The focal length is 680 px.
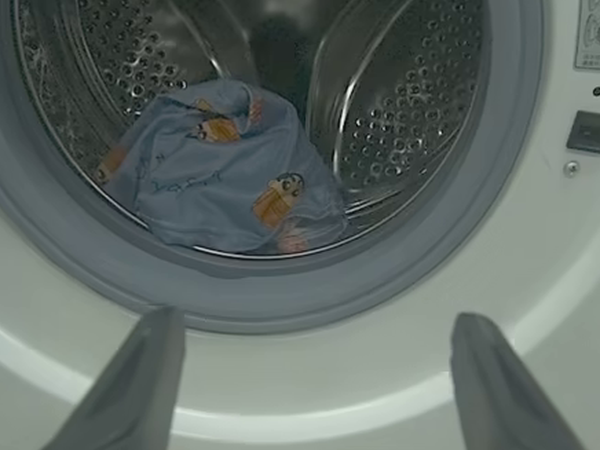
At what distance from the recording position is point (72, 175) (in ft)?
1.488

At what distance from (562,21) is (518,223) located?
0.115m

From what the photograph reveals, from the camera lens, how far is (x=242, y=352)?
45.8 cm

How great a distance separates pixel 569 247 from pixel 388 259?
0.348 feet

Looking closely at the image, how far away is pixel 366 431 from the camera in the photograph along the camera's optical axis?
0.449 m

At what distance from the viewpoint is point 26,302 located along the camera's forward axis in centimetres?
45.0

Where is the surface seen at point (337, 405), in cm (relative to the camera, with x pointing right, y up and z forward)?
(2.6, -12.5, 46.3)

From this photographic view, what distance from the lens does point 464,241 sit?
1.318 ft

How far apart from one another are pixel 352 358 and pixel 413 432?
6.4cm

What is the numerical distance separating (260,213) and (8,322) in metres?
0.187

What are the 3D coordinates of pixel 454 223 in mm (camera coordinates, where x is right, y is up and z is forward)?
(90, 0, 393)

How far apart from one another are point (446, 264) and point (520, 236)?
4.7 centimetres

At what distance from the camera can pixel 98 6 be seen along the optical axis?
695mm

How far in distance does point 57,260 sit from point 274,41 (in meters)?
0.364

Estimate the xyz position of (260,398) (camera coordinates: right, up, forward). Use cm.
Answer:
(-2.8, -12.1, 46.9)

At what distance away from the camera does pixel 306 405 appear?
46.7cm

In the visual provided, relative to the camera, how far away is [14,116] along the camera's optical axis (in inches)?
16.26

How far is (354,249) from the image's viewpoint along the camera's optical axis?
439 millimetres
